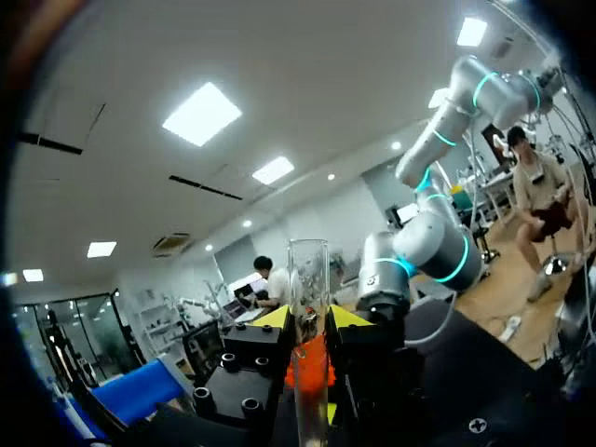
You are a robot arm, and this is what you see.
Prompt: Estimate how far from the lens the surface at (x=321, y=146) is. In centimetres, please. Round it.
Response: 310 centimetres

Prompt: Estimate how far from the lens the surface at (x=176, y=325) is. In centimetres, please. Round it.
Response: 353 centimetres

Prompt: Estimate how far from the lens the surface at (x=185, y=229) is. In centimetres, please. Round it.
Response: 342 centimetres

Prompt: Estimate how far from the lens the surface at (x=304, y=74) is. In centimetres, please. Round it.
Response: 149 centimetres

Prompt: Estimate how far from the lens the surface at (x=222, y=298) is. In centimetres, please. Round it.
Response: 330 centimetres

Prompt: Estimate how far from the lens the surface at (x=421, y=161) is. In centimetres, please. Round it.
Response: 52 centimetres

